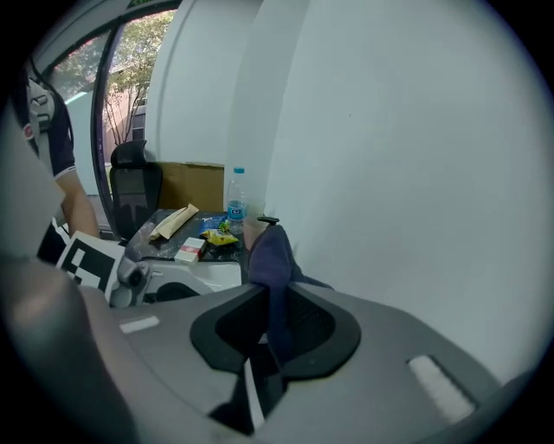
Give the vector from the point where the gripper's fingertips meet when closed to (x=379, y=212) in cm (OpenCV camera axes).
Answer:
(11.7, -6.1, 1.5)

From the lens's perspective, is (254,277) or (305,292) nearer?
(305,292)

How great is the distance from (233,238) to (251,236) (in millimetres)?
61

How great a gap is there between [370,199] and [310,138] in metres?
0.201

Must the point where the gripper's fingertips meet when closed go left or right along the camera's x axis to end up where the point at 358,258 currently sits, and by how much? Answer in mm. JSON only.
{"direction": "right", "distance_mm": 107}

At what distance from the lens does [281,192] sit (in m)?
0.419

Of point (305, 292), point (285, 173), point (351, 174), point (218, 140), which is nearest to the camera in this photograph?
point (305, 292)

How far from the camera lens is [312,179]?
254 millimetres

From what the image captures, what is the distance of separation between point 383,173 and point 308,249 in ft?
0.613

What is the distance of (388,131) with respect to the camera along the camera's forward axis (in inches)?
4.00

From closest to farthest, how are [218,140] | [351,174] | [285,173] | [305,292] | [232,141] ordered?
[305,292], [351,174], [285,173], [232,141], [218,140]

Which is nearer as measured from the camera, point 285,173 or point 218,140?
point 285,173

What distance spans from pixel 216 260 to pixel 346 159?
0.378m

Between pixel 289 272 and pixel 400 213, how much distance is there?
0.120 m

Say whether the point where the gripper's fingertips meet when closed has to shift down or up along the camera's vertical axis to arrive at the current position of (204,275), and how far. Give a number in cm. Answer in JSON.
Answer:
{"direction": "down", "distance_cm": 9.0}

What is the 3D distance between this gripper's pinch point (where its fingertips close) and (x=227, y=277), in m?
0.252

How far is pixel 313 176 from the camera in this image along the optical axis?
24.8 cm

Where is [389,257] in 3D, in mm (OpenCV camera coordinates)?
(113, 38, 108)

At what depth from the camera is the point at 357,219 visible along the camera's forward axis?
15.2 centimetres

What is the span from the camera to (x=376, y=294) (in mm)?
114

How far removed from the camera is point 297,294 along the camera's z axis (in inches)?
3.29

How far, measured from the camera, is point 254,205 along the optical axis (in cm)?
43.4

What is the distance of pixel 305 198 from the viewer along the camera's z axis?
0.904 feet

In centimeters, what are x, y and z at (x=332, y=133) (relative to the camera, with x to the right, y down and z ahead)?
(9.2, -14.8, 18.9)

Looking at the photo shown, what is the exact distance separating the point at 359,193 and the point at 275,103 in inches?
20.15

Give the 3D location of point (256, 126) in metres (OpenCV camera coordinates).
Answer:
(-0.087, -0.369, 0.447)

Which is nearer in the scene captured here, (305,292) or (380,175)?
(305,292)
